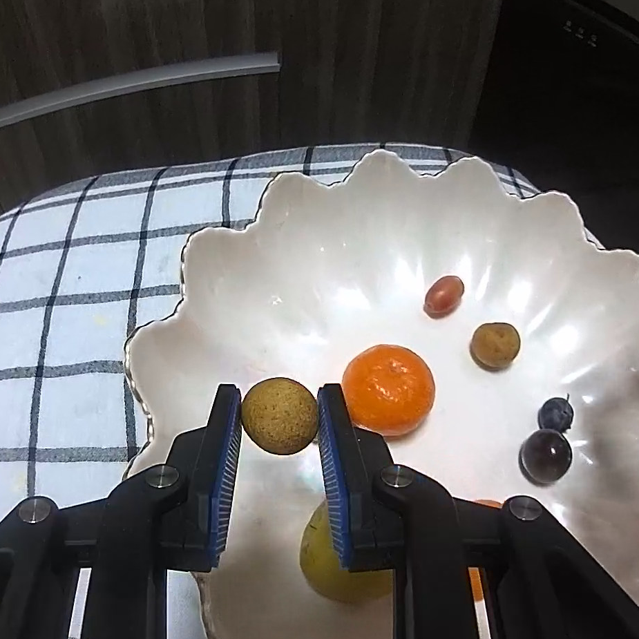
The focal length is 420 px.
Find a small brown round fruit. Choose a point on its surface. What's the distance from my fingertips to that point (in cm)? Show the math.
Where the fingertips would meet: pixel (276, 400), depth ≈ 13.1 cm
Small brown round fruit: pixel (278, 415), depth ≈ 10.9 cm
Forward = object depth − fingertip depth = 10.9 − 13.1 = -2.2 cm
Right of the fingertips ≈ 0.1 cm
Down from the fingertips ≈ -0.1 cm
Total distance = √(forward² + right² + down²) = √((-2.2)² + 0.1² + (-0.1)²) = 2.2 cm
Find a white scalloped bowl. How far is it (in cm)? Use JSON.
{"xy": [332, 248], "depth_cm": 24.4}
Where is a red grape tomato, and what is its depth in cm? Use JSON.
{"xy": [444, 294], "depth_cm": 23.4}
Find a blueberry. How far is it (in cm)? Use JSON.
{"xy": [557, 414], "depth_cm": 18.3}
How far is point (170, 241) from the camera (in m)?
0.292
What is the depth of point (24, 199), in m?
0.742
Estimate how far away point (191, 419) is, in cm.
17.4
